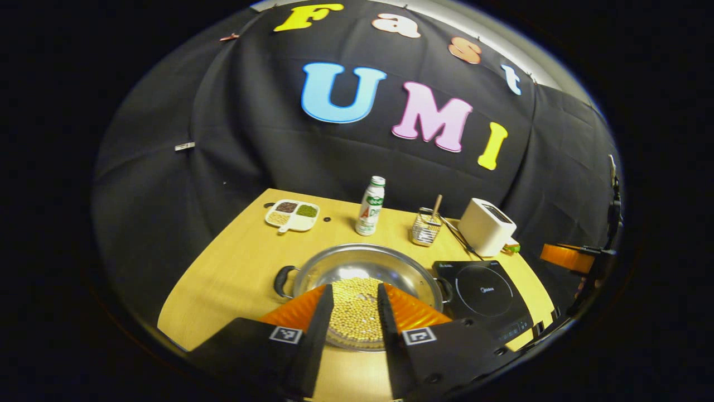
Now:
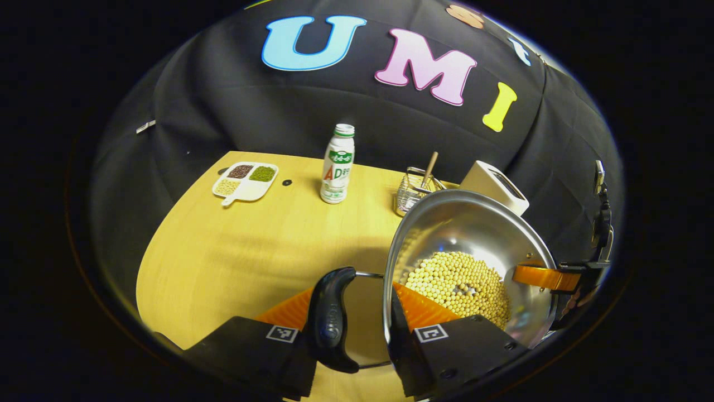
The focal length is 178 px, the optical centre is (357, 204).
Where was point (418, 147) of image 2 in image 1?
[427, 190]
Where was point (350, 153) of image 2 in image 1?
[381, 198]
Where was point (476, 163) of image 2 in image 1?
[472, 200]
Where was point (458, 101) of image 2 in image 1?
[457, 148]
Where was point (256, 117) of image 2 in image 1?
[295, 161]
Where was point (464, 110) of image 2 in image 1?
[463, 155]
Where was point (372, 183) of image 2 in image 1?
[393, 221]
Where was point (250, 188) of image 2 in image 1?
[299, 221]
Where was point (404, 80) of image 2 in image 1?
[414, 133]
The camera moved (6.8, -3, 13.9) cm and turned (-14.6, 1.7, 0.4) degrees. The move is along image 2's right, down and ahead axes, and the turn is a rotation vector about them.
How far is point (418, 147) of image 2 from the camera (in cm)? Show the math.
Same point in image 1: (427, 190)
Lens distortion: too large to triangulate
Depth by eye: about 64.8 cm
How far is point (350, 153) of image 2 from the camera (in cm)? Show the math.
Same point in image 1: (381, 198)
Lens distortion: too large to triangulate
Depth by eye: about 34.7 cm
